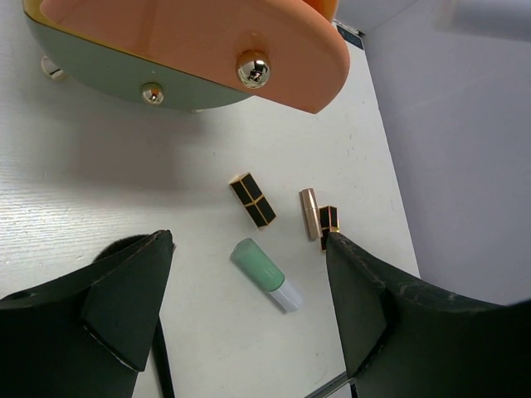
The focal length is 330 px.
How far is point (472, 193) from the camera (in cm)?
70.9
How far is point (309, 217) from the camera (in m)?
0.515
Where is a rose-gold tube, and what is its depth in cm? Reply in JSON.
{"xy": [310, 209], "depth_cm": 51.5}
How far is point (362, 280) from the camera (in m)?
0.095
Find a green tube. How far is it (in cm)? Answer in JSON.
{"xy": [247, 256], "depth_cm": 40.1}
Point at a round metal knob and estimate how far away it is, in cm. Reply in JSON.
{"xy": [253, 66], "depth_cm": 19.9}
